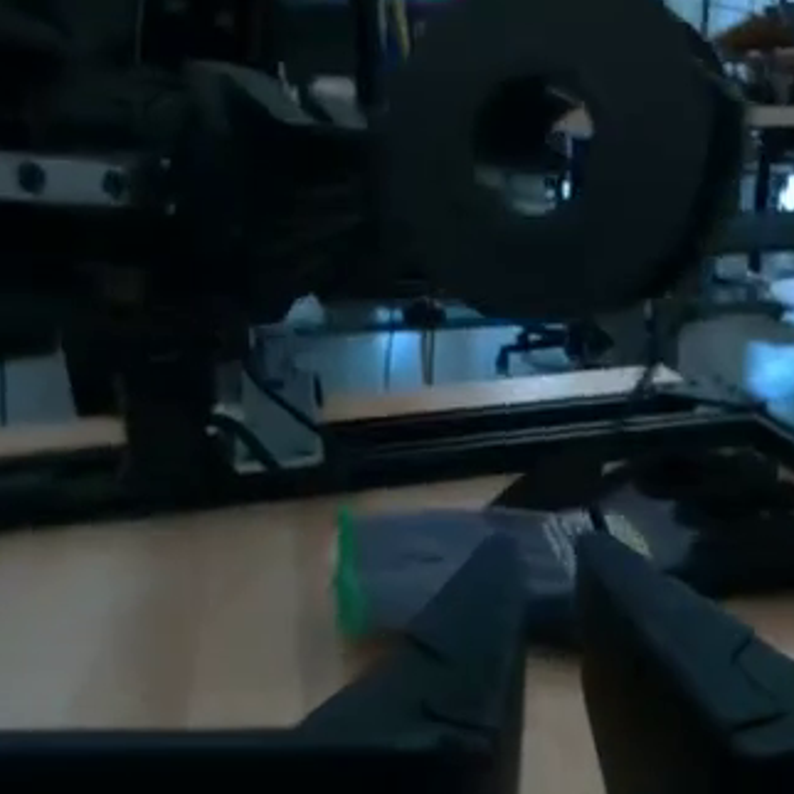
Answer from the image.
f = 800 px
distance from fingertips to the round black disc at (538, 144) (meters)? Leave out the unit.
0.096
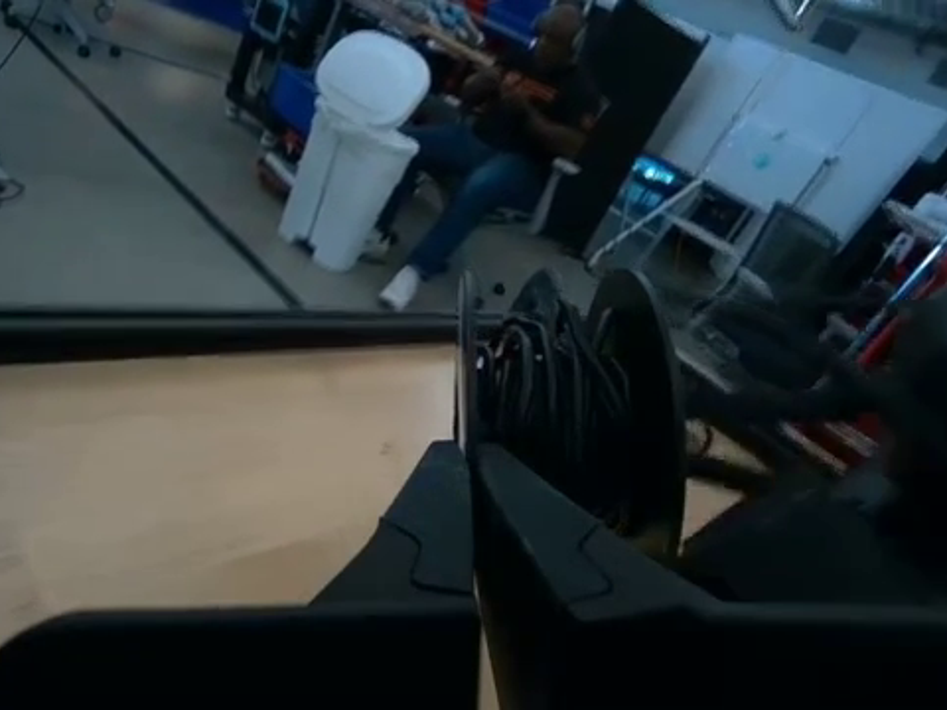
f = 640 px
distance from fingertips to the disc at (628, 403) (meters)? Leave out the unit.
0.038
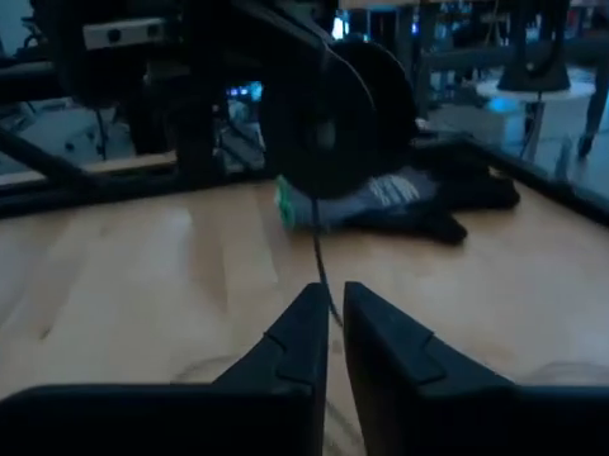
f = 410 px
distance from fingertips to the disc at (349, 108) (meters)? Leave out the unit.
0.111
